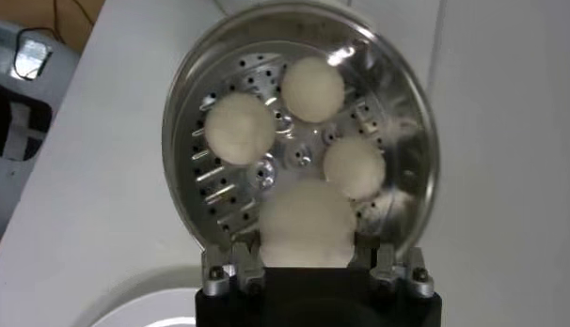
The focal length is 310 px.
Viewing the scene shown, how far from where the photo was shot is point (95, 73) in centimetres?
45.3

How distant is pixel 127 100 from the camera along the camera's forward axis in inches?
18.11

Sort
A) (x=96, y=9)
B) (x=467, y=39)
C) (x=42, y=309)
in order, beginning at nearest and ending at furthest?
(x=42, y=309)
(x=467, y=39)
(x=96, y=9)

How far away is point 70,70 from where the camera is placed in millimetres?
873

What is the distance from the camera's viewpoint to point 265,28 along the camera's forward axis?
1.113 feet

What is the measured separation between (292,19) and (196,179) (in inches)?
7.89

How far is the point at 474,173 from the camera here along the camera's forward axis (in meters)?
0.620

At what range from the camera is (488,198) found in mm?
623

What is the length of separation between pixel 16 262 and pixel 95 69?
0.909 ft

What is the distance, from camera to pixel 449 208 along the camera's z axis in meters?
0.592

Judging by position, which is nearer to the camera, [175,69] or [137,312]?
[137,312]

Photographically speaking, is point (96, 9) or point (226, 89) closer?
point (226, 89)

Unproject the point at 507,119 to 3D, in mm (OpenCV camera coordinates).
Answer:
(496, -97, 668)

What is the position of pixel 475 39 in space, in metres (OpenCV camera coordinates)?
(0.427, -0.277, 0.674)

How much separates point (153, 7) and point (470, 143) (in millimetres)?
645

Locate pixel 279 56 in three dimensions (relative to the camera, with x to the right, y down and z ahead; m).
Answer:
(-0.006, -0.130, 0.378)

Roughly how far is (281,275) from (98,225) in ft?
1.209

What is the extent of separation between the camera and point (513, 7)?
725 millimetres

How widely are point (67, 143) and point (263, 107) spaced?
0.978ft

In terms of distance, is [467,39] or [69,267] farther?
[467,39]

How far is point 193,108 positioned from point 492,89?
0.660 meters

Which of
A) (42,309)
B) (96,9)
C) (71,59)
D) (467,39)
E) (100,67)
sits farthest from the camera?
(96,9)

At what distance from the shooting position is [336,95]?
0.354 meters
